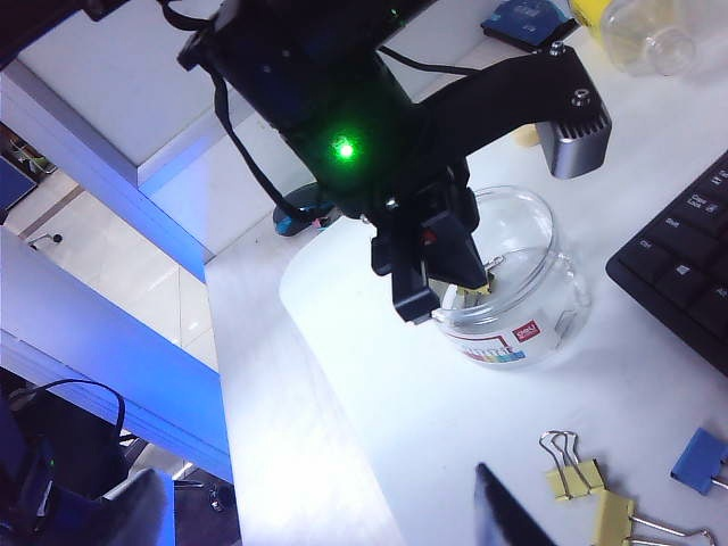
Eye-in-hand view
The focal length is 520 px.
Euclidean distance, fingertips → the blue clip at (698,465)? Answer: 22.0 cm
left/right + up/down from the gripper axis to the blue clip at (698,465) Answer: right by 15.8 cm and down by 11.9 cm
